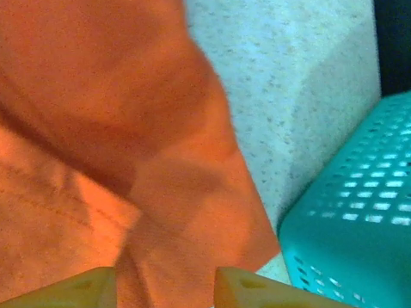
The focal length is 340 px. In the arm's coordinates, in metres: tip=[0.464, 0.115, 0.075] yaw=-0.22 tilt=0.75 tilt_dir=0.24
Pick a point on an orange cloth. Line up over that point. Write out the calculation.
Orange cloth: at (57, 121)
Where the gripper would land: (93, 240)
Offset right in the image ≈ -0.007 m
Offset up in the image ≈ 0.044 m
Image right, in the arm's axes = (cos(yaw), sin(yaw)) = (cos(-0.22), sin(-0.22)) = (0.976, -0.218)
Image up, in the arm's axes = (-sin(yaw), cos(yaw)) = (0.218, 0.976)
Move = offset right × image right + offset up × image up = -0.007 × (0.976, -0.218) + 0.044 × (0.218, 0.976) = (0.003, 0.044) m
New position = tip + move = (0.464, 0.115) + (0.003, 0.044) = (0.467, 0.159) m
Distance to move = √(0.003² + 0.044²) = 0.044 m
Lined up already (within 0.02 m)? 0.044 ≥ 0.02, so no
